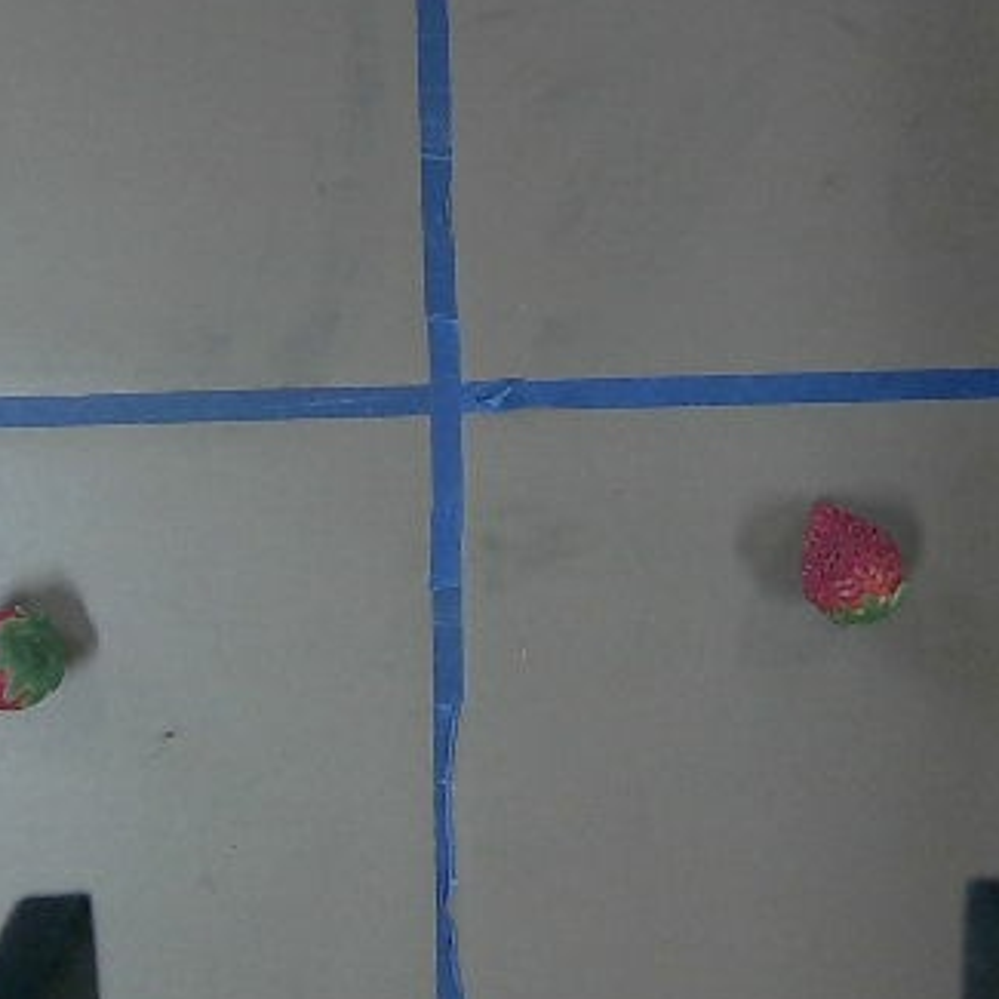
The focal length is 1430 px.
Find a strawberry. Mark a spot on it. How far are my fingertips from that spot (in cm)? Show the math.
Where the fingertips would meet: at (521, 921), depth: about 16.0 cm
Strawberry: at (856, 573), depth: about 43.8 cm
Forward = object depth - fingertip depth = 43.8 - 16.0 = 27.8 cm
Right of the fingertips: about 12.4 cm
Down from the fingertips: about -0.7 cm
Total distance = sqrt(forward^2 + right^2 + down^2) = sqrt(27.8^2 + 12.4^2 + (-0.7)^2) = 30.4 cm
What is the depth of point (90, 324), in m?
0.45
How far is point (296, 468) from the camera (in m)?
0.46
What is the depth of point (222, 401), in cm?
45.6
